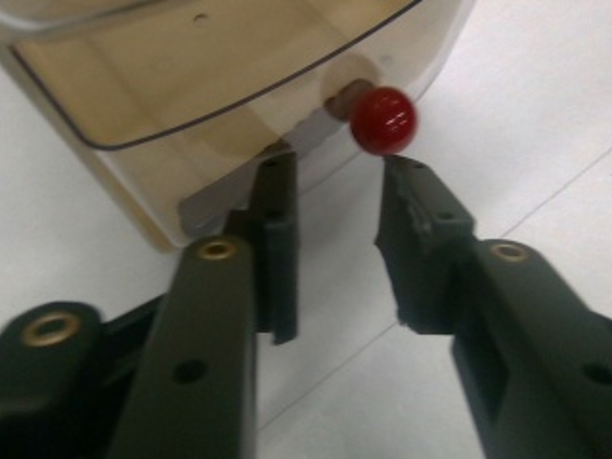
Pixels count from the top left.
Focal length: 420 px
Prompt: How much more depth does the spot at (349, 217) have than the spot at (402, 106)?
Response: 5.4 centimeters.

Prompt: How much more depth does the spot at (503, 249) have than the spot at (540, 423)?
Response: 2.5 centimeters.

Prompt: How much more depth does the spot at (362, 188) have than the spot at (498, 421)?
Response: 9.3 centimeters.

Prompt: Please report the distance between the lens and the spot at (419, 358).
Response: Close to 13.7 centimeters.

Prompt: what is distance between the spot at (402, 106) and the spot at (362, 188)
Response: Estimated: 6.0 centimeters.

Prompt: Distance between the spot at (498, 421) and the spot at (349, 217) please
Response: About 9.7 centimeters, straight-line.

